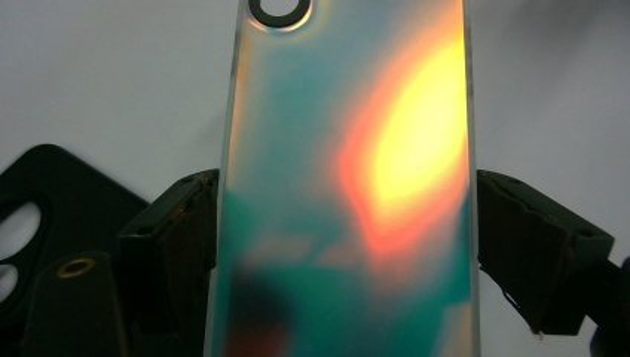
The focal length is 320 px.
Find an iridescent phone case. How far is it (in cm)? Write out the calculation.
Location: (346, 274)
Edge pixels: (223, 178), (471, 178)
Apparent span = 471 - 223 = 248 px
True span ≈ 6.8 cm
Depth = focal length * true span / apparent span = 320 * 6.8 / 248 = 8.8 cm
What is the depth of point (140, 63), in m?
0.203
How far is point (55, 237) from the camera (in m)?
0.142
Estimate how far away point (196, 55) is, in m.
0.203
